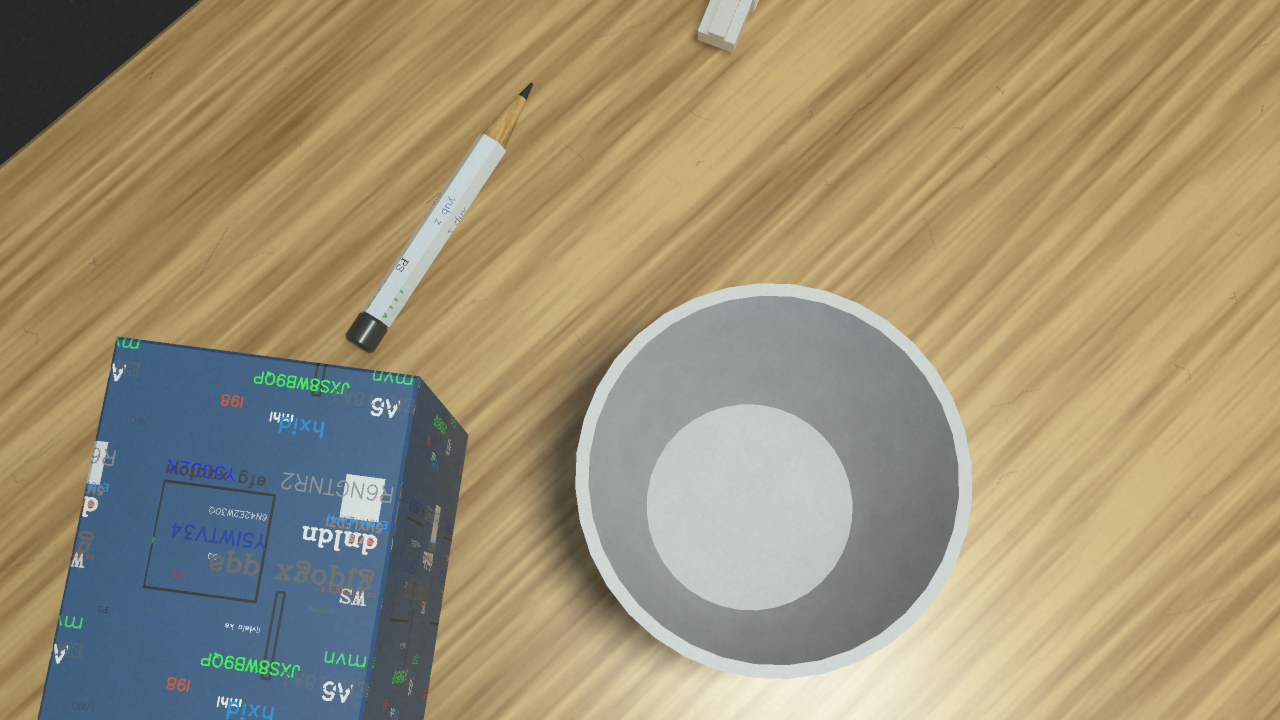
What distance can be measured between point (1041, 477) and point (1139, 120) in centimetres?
11.2

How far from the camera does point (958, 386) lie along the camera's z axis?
0.411m

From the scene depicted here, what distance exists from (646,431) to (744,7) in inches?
5.26

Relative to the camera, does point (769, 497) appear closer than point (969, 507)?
No

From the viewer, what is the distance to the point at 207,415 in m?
0.315

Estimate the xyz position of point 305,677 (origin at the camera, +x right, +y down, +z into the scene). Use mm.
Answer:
(-71, 67, 304)

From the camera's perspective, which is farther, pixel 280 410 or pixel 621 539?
pixel 621 539

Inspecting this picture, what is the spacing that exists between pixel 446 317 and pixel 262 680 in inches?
5.47

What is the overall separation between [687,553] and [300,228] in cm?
14.7

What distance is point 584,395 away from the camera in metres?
0.411

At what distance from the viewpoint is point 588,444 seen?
12.96 inches

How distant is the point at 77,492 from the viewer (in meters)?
0.406

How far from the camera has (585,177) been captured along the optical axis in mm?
423

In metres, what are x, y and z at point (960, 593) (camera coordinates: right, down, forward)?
(0.089, 0.065, 0.400)

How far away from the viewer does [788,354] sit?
0.368m

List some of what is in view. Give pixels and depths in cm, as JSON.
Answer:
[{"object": "pencil", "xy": [434, 229], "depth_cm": 41.1}]

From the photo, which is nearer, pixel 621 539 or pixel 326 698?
pixel 326 698

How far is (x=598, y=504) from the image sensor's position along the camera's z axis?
0.335 meters
